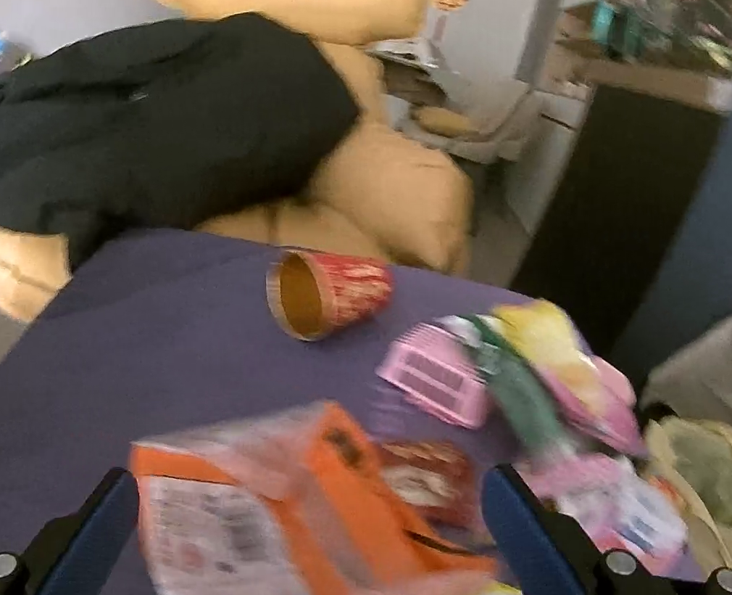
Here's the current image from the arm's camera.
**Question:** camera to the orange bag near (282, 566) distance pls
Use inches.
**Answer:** 6.9 in

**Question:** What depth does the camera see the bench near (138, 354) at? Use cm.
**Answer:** 28.3 cm

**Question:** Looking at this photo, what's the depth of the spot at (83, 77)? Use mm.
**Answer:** 508 mm

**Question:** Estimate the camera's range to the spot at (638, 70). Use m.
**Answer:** 0.588 m

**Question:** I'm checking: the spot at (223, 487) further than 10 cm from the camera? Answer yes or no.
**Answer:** yes

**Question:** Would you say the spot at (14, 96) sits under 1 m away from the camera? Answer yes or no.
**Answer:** yes

